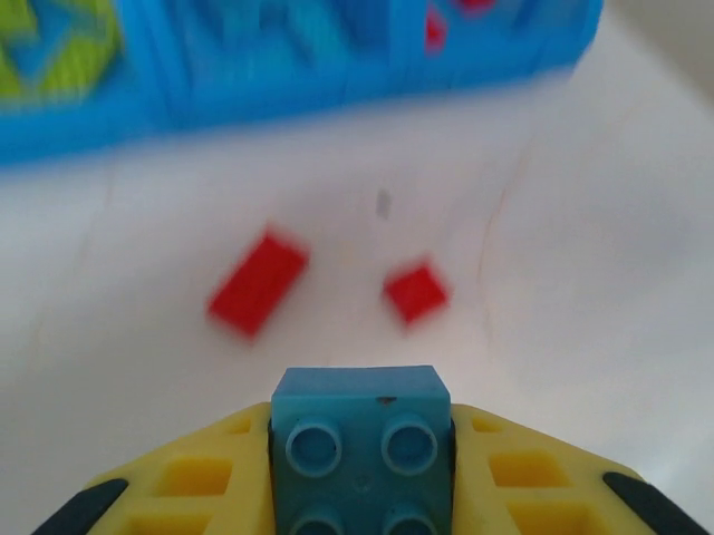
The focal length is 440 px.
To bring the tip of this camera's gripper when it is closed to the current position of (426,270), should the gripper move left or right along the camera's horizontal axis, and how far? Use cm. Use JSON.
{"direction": "right", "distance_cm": 4.1}

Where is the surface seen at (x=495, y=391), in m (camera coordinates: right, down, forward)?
(0.084, 0.076, 0.266)

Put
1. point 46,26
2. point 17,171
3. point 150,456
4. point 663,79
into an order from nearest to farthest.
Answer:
1. point 150,456
2. point 17,171
3. point 46,26
4. point 663,79

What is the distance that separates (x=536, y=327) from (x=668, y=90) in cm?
28.4

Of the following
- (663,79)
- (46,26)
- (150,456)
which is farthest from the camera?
(663,79)

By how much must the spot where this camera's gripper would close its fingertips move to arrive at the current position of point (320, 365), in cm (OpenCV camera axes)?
(-2.3, 2.3, 16.7)

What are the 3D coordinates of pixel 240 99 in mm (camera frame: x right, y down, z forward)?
(-73, -104, 271)

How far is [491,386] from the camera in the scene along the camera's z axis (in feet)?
0.877

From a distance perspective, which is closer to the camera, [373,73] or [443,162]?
[373,73]

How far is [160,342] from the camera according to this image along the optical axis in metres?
0.254

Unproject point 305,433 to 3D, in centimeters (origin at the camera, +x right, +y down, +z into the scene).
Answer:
(-0.9, 2.9, 7.6)

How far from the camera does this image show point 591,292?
0.302 meters

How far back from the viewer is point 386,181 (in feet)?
1.046

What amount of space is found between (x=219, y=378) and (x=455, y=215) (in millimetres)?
191

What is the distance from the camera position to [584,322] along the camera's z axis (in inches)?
11.50

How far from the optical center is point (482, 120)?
354mm

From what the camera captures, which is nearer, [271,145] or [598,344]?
[598,344]

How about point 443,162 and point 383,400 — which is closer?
point 383,400

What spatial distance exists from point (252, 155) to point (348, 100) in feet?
0.257

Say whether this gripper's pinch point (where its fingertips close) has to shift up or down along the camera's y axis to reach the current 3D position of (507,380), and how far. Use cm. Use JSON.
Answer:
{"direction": "down", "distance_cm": 3.5}

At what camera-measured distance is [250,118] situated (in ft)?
0.954

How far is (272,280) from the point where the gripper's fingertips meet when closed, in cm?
17.4

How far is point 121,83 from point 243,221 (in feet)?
0.480

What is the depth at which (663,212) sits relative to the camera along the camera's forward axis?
0.339m

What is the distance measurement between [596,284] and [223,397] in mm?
257

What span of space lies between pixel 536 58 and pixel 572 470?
1.113ft

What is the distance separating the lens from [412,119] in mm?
345
